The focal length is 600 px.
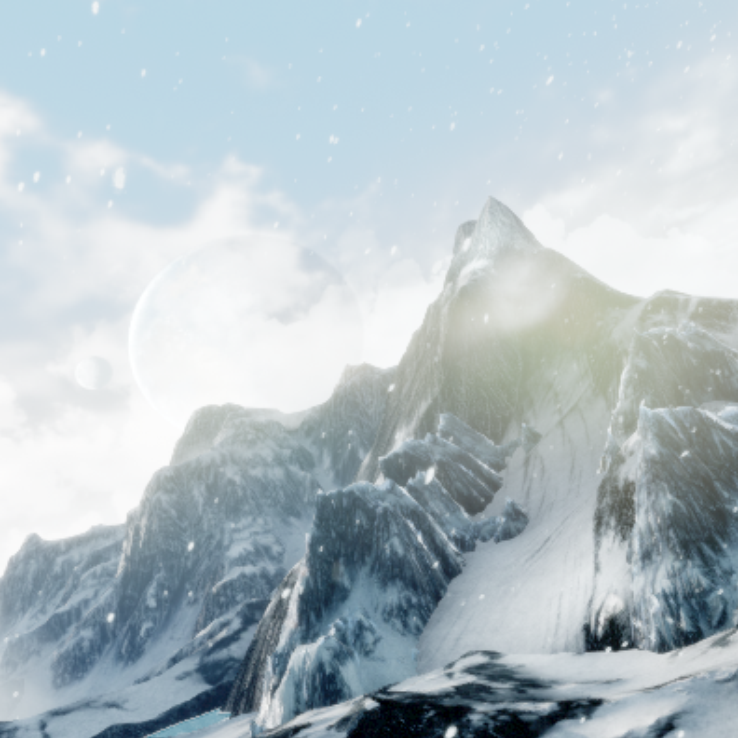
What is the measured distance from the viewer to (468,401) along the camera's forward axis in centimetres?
4015

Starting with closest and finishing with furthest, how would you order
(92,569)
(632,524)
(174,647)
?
(632,524) < (174,647) < (92,569)

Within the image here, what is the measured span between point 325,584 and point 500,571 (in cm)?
697

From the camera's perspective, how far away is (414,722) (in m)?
10.9

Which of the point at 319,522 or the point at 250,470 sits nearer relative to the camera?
the point at 319,522

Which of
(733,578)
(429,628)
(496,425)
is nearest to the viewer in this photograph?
(733,578)

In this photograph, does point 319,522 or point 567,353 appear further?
point 567,353

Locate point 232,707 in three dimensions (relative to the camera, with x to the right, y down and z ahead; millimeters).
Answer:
(-6258, 15777, 29543)

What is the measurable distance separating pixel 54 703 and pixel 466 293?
51.4m

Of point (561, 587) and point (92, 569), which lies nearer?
point (561, 587)

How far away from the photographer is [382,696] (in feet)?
40.3

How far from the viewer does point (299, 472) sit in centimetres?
7365

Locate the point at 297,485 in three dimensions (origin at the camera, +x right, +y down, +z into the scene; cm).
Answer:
(-809, 1353, 7165)

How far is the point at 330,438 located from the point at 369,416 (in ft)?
20.4

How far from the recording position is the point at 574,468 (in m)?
28.1

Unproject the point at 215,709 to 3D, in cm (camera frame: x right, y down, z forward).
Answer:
(-766, 1726, 3223)

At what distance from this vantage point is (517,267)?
1938 inches

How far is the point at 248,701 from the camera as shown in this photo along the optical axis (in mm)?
25294

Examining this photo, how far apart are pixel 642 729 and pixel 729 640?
3.93m

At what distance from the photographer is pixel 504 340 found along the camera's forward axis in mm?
43150

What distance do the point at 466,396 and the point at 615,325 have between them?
10779 millimetres

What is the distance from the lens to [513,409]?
38144 mm

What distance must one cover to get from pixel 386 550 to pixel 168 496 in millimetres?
52087
